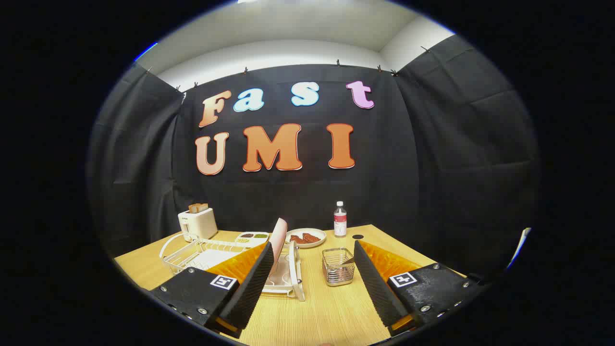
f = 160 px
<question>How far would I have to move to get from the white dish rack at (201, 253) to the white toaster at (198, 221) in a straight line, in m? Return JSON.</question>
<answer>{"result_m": 0.174}</answer>
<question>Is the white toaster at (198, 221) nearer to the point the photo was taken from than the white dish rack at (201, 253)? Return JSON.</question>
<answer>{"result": false}</answer>
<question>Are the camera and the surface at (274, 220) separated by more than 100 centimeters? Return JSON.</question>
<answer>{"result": false}</answer>
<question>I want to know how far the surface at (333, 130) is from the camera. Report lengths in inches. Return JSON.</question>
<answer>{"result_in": 34.2}</answer>
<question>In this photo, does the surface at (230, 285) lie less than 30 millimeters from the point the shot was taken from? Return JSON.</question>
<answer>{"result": false}</answer>
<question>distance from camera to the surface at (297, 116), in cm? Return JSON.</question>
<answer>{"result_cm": 86.2}</answer>
